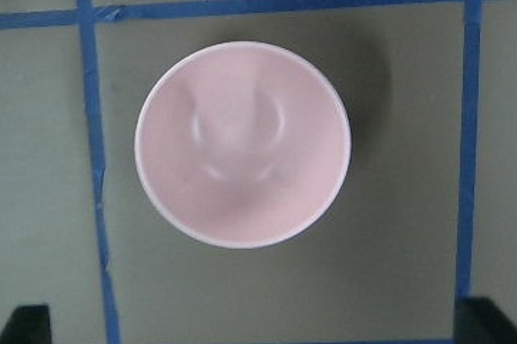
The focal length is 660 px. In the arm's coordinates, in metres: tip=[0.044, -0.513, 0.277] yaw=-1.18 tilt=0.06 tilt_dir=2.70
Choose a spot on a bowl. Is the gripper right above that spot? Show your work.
Bowl: pixel (242, 148)
Going straight down, the gripper lands at: (238, 113)
Gap right in the picture ≈ 0.002 m
Gap up in the picture ≈ -0.024 m
Picture right, in the arm's axes = (cos(yaw), sin(yaw)) = (cos(-1.18), sin(-1.18)) = (0.381, -0.925)
Picture up, in the arm's axes = (-sin(yaw), cos(yaw)) = (0.925, 0.381)
Move = gap right * picture right + gap up * picture up = 0.002 * (0.381, -0.925) + (-0.024) * (0.925, 0.381) = (-0.021, -0.011) m
Target = tip + move = (0.044, -0.513) + (-0.021, -0.011) = (0.023, -0.524) m
Length of the move = sqrt((-0.021)^2 + (-0.011)^2) = 0.024 m
Lined up (within 0.02 m)? 0.024 >= 0.02, so no
